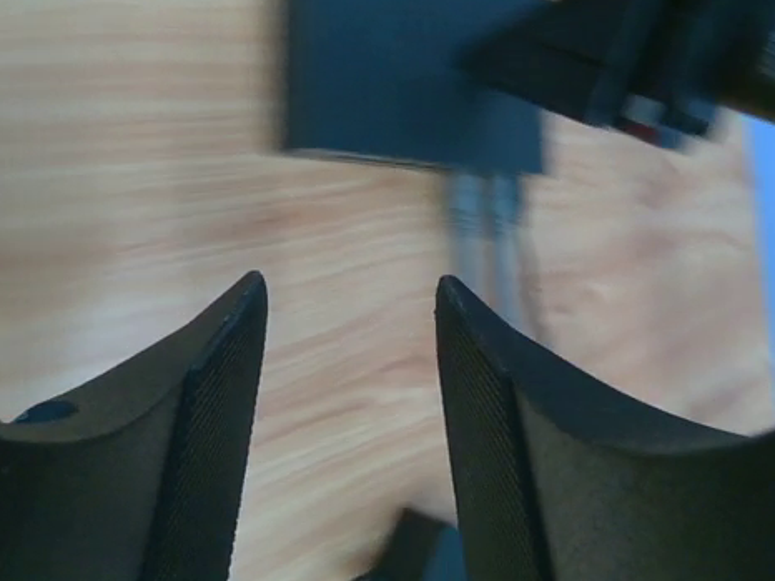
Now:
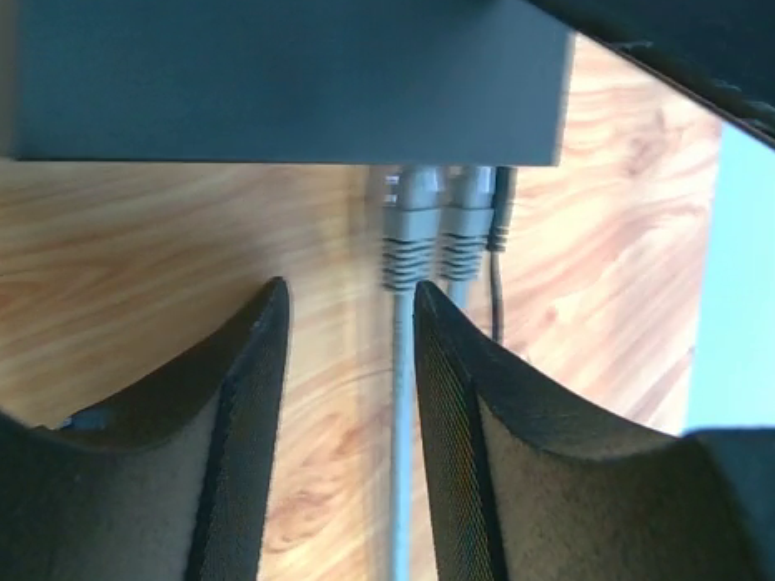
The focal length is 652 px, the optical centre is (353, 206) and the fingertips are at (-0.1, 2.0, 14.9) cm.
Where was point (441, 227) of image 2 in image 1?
[482, 207]
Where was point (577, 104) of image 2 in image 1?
[576, 152]
